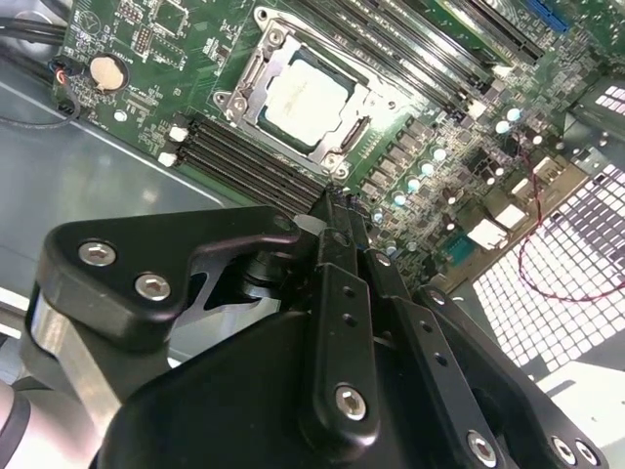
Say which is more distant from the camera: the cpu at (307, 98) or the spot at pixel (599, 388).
the cpu at (307, 98)

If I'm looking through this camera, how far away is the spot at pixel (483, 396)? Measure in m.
0.093 metres

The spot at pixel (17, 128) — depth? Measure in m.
0.222 metres

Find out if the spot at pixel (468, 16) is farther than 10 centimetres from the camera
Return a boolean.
true

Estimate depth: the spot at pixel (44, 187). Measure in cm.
22.3 centimetres

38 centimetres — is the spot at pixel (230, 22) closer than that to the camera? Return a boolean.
true

